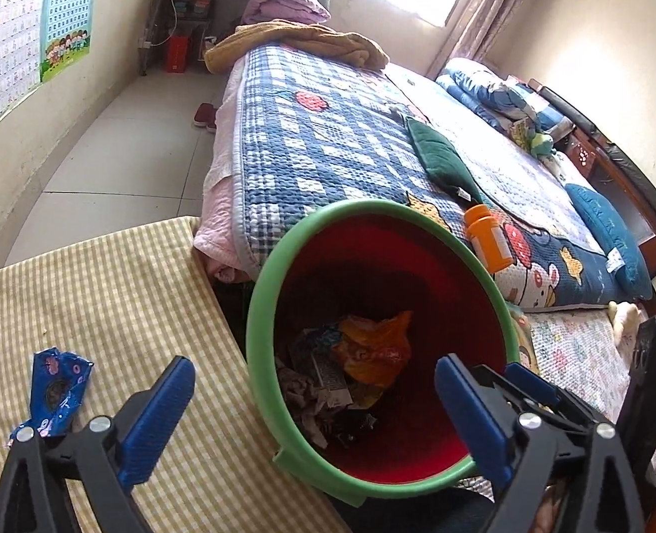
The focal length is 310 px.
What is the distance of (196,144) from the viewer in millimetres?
1190

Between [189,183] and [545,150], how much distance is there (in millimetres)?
1990

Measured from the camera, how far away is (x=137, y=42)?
1264 millimetres

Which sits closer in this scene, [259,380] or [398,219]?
[259,380]

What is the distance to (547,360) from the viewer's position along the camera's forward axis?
50.5 centimetres

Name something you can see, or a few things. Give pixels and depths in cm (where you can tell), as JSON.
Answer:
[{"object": "blue wrapper", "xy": [55, 394]}, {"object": "checked tablecloth", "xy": [118, 309], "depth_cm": 24.8}, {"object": "checked table", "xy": [118, 284], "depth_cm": 26.5}]

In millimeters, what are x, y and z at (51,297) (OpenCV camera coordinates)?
(-285, 31, 221)

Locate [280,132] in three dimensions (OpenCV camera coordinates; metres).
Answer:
(-0.075, -0.216, 0.460)

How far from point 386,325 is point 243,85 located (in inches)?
24.37

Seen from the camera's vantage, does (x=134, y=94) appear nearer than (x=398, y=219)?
No

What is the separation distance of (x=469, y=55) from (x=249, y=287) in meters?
2.858

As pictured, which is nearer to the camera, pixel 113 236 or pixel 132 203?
pixel 113 236

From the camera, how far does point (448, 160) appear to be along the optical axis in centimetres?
60.7

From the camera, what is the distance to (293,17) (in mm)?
1349

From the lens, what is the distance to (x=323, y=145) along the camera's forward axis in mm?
481

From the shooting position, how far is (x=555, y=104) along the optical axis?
161.3 centimetres

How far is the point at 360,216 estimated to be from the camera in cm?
25.6

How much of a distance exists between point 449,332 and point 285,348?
0.196 metres
